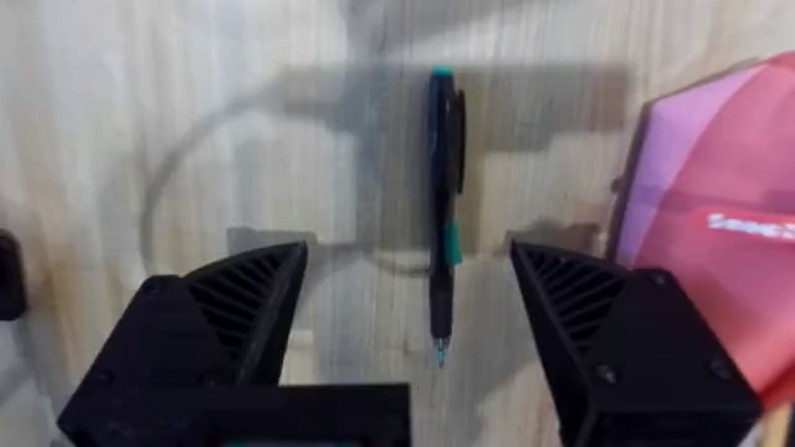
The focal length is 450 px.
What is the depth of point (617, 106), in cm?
20.2
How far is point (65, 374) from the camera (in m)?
0.251
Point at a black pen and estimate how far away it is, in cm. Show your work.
Position in the image: (442, 212)
Edge pixels: (446, 70), (446, 352)
Size in pixels = 352 − 70 = 282 px
Real size ≈ 14.0 cm
Depth = focal length × real size / size in pixels = 450 × 14.0 / 282 = 22.3 cm
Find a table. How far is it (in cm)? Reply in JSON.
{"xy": [186, 148], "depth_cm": 21.3}
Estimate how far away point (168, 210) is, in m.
0.221
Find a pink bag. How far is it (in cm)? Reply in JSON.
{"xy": [696, 174], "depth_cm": 17.0}
